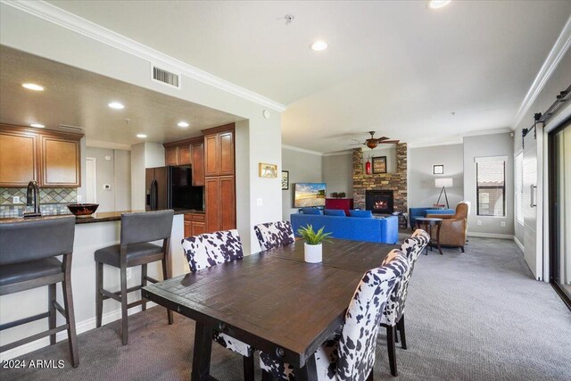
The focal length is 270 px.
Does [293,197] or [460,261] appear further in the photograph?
[293,197]

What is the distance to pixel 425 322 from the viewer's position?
101 inches

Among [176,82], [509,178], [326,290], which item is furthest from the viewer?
[509,178]

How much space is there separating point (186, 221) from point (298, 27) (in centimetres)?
384

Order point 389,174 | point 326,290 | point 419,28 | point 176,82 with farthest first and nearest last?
point 389,174 > point 176,82 > point 419,28 > point 326,290

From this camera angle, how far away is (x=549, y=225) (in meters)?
3.49

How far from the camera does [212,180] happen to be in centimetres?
427

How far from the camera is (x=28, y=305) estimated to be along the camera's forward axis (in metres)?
2.14

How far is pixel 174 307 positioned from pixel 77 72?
2155 millimetres

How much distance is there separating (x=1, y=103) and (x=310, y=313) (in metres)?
4.04

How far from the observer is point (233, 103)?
3.44m

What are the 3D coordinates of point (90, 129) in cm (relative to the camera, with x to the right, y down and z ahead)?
(-318, -99, 434)

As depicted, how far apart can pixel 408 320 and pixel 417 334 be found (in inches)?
9.9

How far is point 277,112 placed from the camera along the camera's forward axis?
4.16m

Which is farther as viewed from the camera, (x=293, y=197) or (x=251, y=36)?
(x=293, y=197)

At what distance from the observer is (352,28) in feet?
7.41

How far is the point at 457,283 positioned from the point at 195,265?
11.6 feet

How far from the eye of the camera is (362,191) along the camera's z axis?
9383mm

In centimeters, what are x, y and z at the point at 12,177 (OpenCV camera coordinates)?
(-403, -20, 394)

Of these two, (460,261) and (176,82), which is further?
(460,261)

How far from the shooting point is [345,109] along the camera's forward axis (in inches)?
191

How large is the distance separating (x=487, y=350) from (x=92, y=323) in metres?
3.44

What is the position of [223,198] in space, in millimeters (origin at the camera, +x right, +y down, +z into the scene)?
(-958, 124, 4109)
